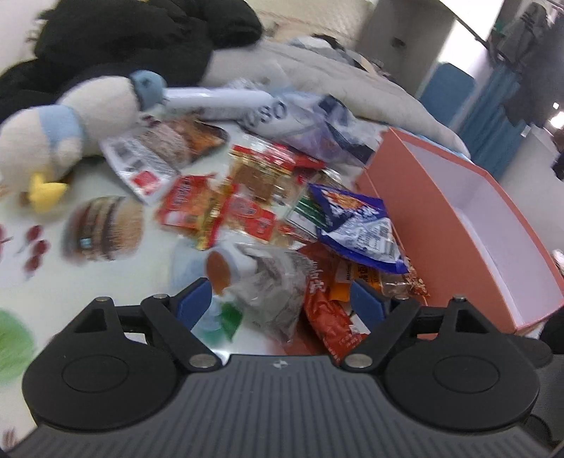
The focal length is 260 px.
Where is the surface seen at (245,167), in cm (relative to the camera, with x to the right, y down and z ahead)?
(-5.1, -7.7, 36.8)

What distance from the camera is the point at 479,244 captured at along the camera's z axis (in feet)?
1.453

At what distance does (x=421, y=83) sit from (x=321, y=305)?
2.020m

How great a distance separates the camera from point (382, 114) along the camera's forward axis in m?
0.698

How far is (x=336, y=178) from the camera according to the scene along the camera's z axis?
16.65 inches

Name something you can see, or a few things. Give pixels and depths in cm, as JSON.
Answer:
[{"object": "crinkled grey packet", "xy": [279, 285], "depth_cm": 21.2}]

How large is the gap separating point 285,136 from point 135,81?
0.838 feet

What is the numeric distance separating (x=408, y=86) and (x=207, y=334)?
2.156 m

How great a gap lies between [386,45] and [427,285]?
2.171 m

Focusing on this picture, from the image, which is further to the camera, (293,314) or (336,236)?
(336,236)

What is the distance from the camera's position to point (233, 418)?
1.62 inches

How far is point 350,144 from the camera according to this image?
420 millimetres

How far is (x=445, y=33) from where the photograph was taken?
1252 mm

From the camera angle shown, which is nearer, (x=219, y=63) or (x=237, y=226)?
(x=237, y=226)

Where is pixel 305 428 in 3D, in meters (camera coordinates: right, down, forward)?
(0.005, 0.040, 0.039)

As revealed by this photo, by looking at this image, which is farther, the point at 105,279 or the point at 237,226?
the point at 237,226

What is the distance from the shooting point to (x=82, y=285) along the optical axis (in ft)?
0.626

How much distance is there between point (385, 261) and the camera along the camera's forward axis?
25.4 centimetres
